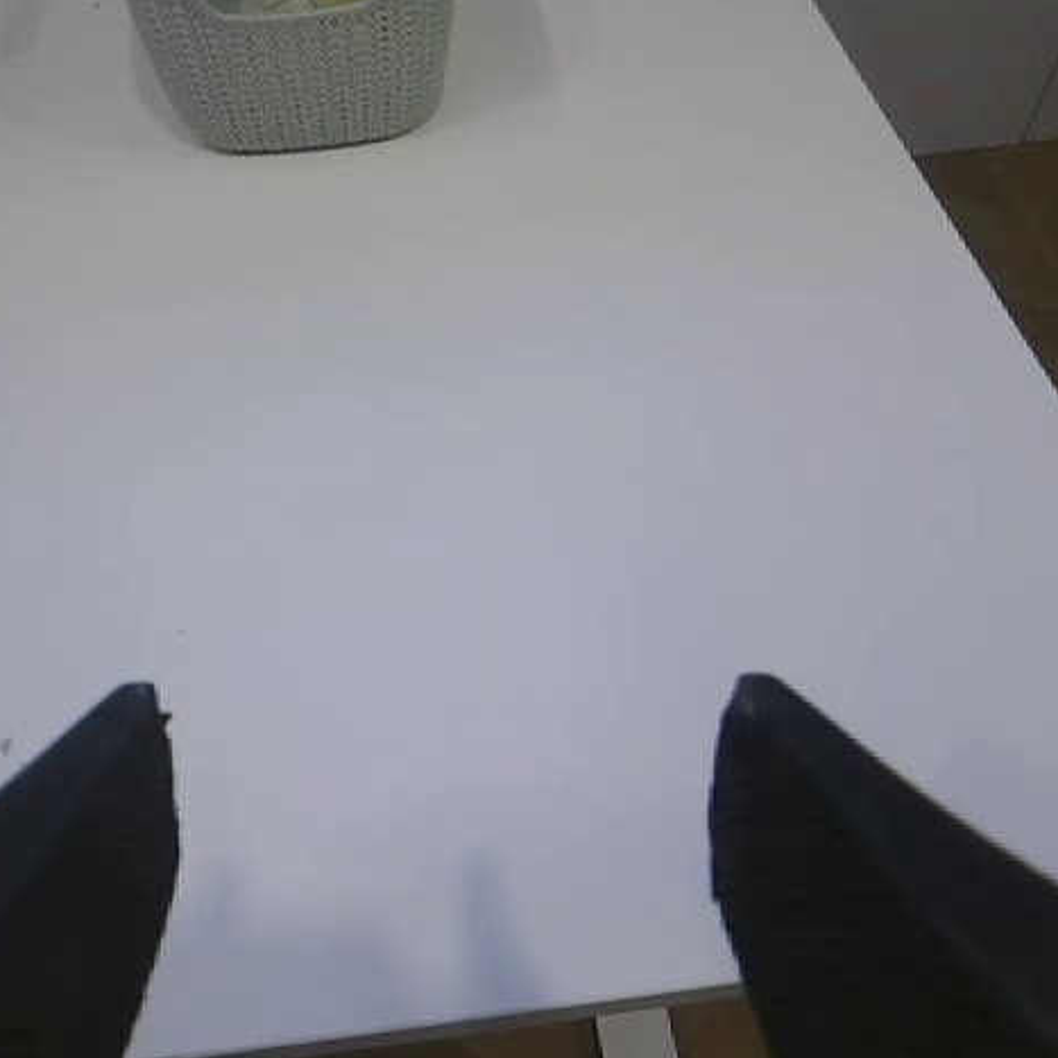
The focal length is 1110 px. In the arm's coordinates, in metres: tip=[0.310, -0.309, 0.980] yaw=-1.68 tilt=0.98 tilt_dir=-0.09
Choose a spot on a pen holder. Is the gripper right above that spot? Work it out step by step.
Pen holder: pixel (331, 78)
Where the gripper would land: (455, 982)
Error right in the image ~ -0.046 m
Error up in the image ~ 0.373 m
Image right, in the arm's axes = (cos(yaw), sin(yaw)) = (cos(-1.68), sin(-1.68)) = (-0.109, -0.994)
Image up, in the arm's axes = (-sin(yaw), cos(yaw)) = (0.994, -0.109)
Move = error right * image right + error up * image up = -0.046 * (-0.109, -0.994) + 0.373 * (0.994, -0.109) = (0.376, 0.005) m
Target = tip + move = (0.310, -0.309) + (0.376, 0.005) = (0.686, -0.304) m
Distance to move = sqrt(0.376**2 + 0.005**2) = 0.376 m
Lined up (within 0.02 m)? 0.376 >= 0.02, so no
